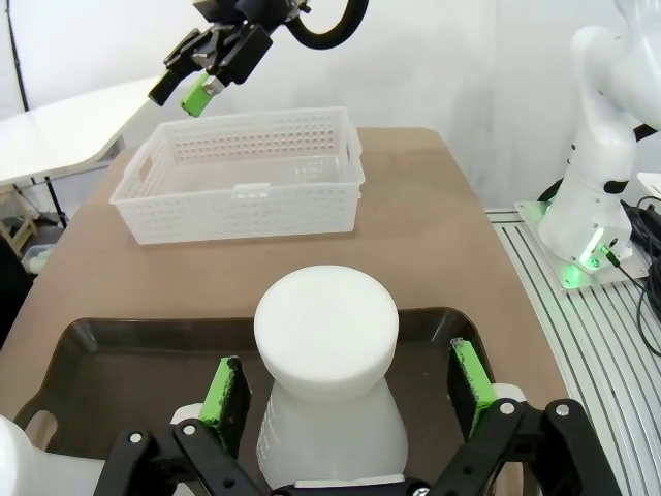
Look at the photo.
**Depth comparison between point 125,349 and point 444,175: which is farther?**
Point 444,175

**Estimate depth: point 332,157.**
Roughly 56.3 centimetres

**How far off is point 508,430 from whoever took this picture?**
Roughly 8.2 centimetres

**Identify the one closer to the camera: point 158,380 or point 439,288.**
Point 158,380

